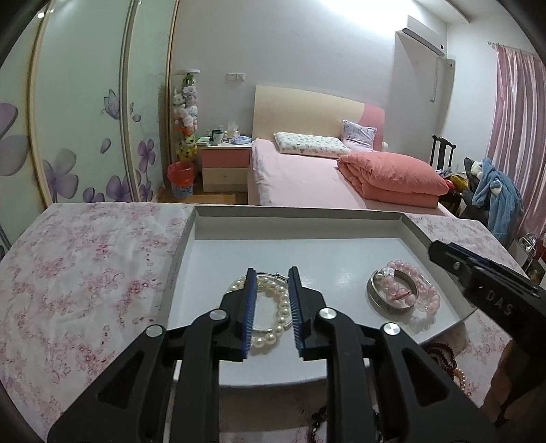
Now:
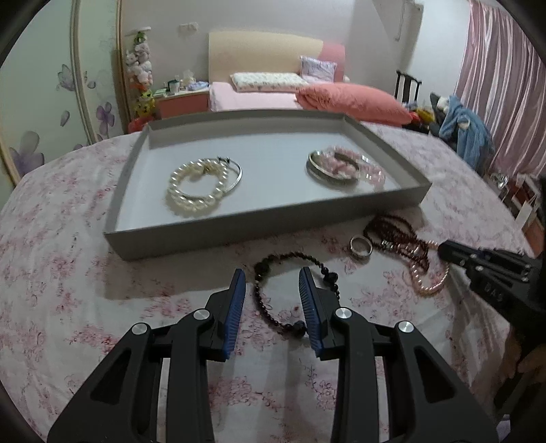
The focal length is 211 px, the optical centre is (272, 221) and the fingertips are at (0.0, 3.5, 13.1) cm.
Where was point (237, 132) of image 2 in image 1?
[293, 233]
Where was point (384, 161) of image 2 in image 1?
[438, 273]
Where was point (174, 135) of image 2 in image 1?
[224, 226]
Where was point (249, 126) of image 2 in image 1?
[307, 227]
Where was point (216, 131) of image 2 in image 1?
[270, 229]
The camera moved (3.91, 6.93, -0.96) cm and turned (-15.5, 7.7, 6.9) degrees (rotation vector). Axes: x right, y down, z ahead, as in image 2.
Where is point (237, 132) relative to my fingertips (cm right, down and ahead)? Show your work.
In image 1: (293, 233)
Lens distortion: too large to triangulate
Depth ≈ 28.4 cm
Right of the camera ≈ -5.0 cm
Down from the camera ≈ -12.9 cm
Offset = (right, down, depth) - fingertips = (-5.0, -12.9, 28.4) - (0.0, 3.5, 13.1) = (-5.0, -16.4, 15.3) cm
Between the fingers? no
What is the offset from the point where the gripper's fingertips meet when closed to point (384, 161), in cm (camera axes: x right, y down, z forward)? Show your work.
In image 1: (438, 273)
Lens distortion: too large to triangulate
Depth ≈ 26.4 cm
Right of the camera ≈ 16.2 cm
Down from the camera ≈ -8.7 cm
Offset = (right, down, depth) - fingertips = (16.2, -8.7, 26.4) - (0.0, 3.5, 13.1) = (16.2, -12.2, 13.3) cm
Between the fingers? no
